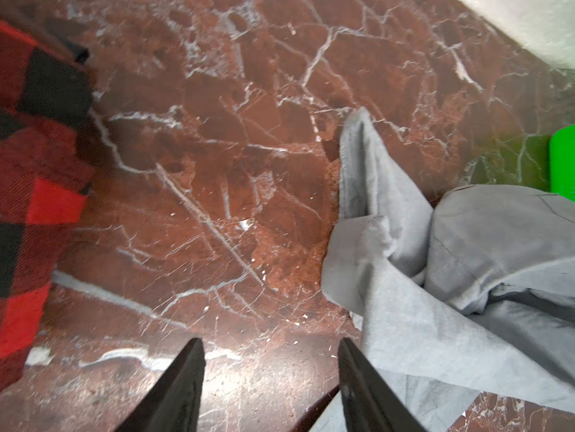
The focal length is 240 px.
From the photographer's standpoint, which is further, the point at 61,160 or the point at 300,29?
the point at 300,29

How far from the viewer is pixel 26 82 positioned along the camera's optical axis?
0.13 metres

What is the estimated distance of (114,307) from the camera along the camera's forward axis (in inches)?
7.22

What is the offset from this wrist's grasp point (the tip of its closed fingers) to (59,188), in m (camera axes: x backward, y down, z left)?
(-0.028, -0.064, 0.116)

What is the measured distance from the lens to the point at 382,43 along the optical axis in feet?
1.03

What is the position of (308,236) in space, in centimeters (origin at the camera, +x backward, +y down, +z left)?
(-25.9, 2.1, -2.1)

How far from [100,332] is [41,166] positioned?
0.417 feet

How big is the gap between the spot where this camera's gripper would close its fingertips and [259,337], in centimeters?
15.2

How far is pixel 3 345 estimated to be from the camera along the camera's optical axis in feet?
0.40

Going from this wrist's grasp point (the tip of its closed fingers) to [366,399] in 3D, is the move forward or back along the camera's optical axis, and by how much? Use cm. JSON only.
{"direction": "back", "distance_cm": 2.6}

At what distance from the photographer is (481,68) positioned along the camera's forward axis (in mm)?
400

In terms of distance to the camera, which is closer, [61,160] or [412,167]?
[61,160]

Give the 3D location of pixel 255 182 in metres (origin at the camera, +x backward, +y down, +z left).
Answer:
(-0.237, -0.031, 0.033)

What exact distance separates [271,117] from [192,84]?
3.12 inches

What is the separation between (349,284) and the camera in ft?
0.73

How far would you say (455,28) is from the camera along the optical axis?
0.38m

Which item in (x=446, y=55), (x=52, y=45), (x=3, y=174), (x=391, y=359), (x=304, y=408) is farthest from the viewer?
(x=446, y=55)

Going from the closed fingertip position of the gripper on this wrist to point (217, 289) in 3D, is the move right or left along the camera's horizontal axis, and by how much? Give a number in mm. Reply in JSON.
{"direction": "left", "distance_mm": 58}

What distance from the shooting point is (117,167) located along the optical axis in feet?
0.62

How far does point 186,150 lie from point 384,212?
7.85 inches

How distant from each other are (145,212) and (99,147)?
0.06m

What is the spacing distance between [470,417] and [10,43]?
1.936 feet

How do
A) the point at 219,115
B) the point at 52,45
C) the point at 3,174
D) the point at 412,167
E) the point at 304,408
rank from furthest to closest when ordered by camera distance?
the point at 412,167 → the point at 304,408 → the point at 219,115 → the point at 52,45 → the point at 3,174

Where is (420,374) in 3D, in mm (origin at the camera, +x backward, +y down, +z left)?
(-213, 125, -111)

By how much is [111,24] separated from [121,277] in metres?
0.19

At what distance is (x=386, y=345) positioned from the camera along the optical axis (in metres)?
0.20

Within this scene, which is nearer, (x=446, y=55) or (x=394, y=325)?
(x=394, y=325)
